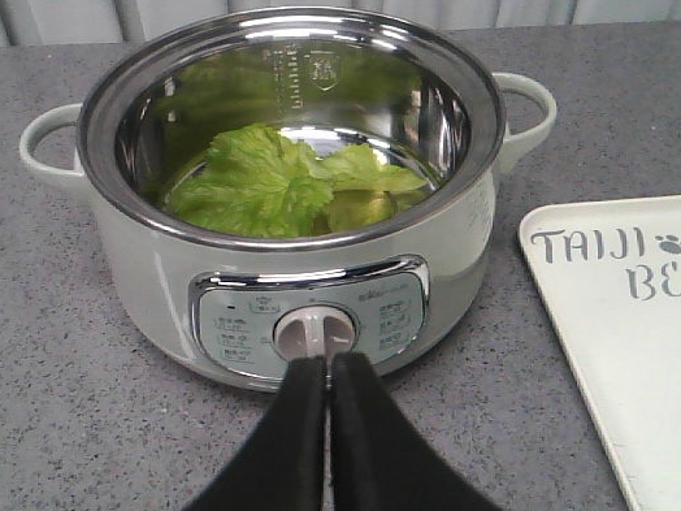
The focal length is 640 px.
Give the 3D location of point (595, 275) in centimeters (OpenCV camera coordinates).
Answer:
(17.1, 1.3, 44.0)

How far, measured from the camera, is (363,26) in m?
0.43

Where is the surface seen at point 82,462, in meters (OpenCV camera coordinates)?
(-0.142, 0.113, 0.355)

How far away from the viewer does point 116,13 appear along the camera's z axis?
679 mm

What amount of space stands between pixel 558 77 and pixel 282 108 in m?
0.32

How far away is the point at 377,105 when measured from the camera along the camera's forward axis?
17.54 inches

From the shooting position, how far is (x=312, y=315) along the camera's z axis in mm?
294

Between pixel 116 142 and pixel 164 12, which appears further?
pixel 164 12

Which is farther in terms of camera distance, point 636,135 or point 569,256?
point 636,135

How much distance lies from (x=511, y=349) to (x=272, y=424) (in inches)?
13.21

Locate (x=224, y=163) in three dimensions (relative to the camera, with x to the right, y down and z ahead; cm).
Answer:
(-7.8, -6.2, 42.5)

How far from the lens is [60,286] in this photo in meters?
0.44

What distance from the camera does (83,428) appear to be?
36.9 centimetres

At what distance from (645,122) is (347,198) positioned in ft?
1.06

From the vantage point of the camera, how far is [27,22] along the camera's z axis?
68.0 centimetres

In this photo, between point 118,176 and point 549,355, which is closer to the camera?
point 118,176

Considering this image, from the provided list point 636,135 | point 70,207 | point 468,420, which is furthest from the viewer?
point 636,135

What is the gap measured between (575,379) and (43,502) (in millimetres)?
298

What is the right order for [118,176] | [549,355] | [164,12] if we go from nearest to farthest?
[118,176]
[549,355]
[164,12]

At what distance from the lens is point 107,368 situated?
396 mm

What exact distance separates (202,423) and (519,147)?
0.780 feet

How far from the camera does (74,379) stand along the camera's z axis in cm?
39.2

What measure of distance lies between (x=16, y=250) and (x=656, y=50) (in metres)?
0.63
